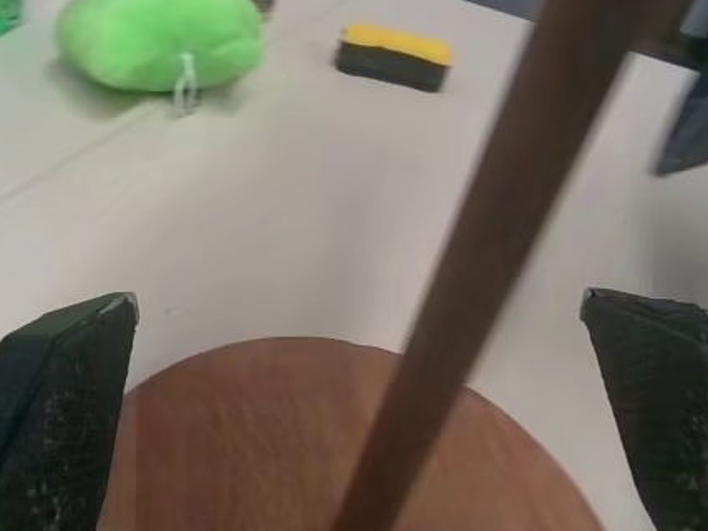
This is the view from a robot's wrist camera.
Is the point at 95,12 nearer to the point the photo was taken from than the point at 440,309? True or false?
False
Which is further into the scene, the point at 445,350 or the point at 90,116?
The point at 90,116
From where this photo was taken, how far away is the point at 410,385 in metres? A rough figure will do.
0.10 m
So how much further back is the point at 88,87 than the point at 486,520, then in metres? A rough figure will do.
0.16 m
